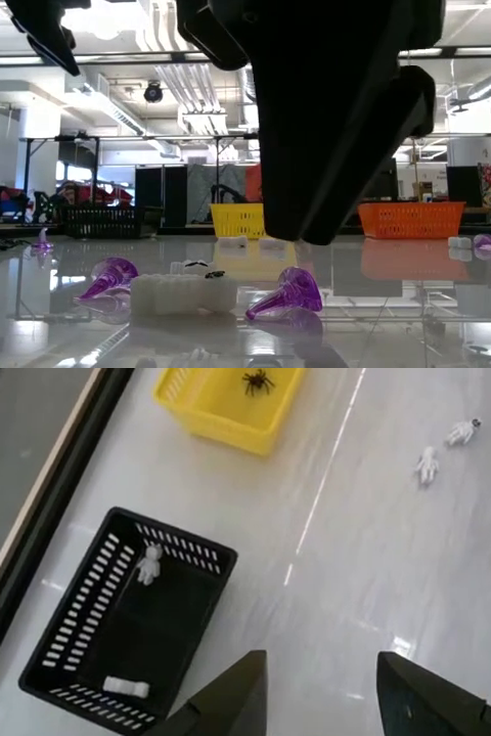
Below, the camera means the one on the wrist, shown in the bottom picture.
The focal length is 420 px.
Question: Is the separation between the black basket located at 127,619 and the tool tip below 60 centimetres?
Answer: Yes

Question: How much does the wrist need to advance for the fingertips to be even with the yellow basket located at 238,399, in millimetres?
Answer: 363 millimetres

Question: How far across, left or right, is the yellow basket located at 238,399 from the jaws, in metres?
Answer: Left: 0.060 metres

